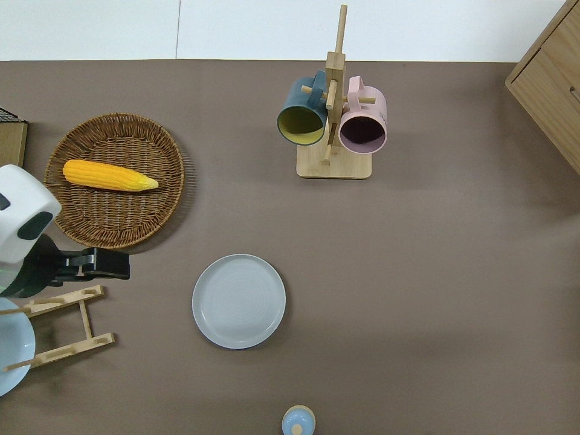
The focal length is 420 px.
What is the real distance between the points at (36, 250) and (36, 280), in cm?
3.0
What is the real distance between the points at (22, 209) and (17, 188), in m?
0.022
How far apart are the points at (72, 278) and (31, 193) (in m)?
0.135
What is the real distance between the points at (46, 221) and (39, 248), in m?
0.051
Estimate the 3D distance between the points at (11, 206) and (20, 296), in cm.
11.0
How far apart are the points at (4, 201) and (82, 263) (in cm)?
10.8
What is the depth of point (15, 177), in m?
0.383
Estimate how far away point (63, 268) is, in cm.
45.0
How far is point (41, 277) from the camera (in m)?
0.424
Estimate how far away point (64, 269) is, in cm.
45.2
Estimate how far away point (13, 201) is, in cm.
37.2
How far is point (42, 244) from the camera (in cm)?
42.5
